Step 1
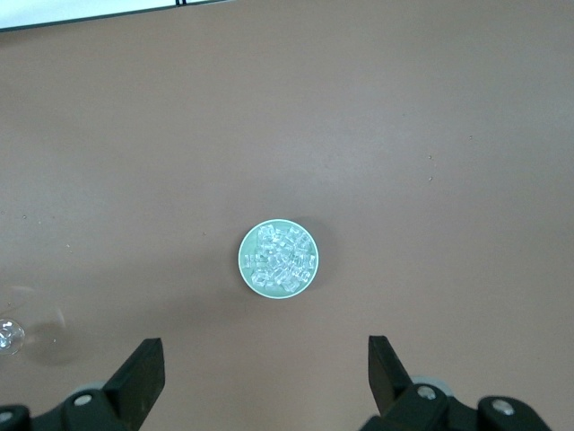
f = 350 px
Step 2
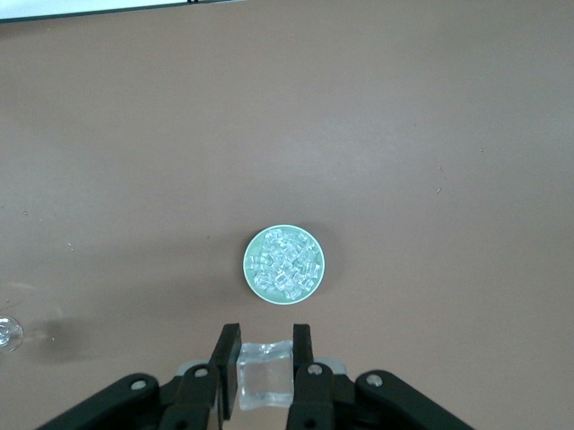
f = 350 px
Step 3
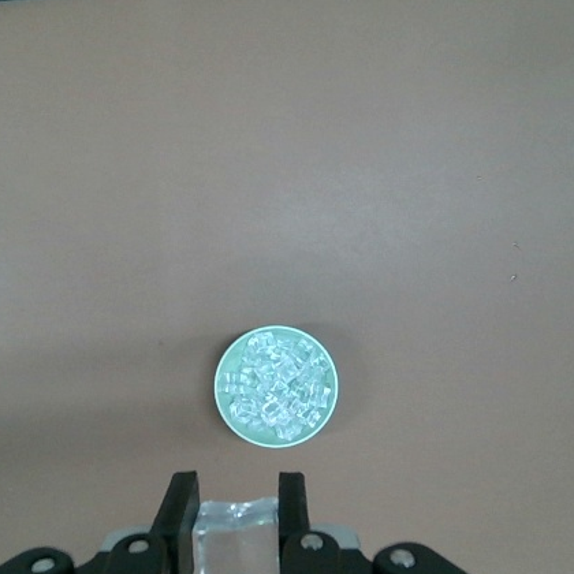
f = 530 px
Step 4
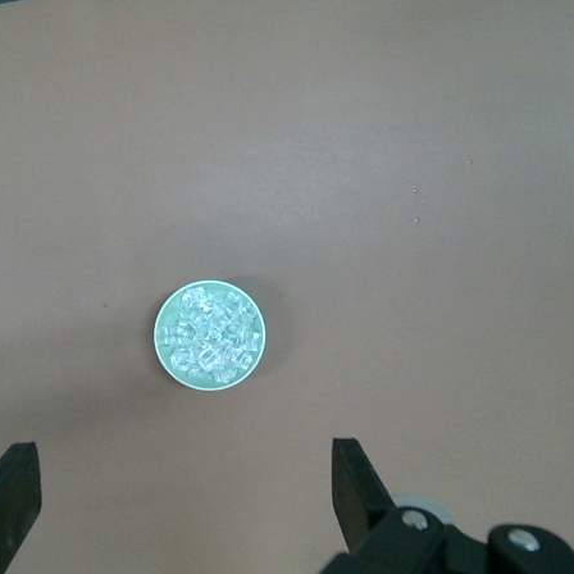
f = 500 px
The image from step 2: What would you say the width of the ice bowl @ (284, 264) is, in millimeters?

135 mm

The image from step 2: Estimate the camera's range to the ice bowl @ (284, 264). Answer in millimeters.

584 mm

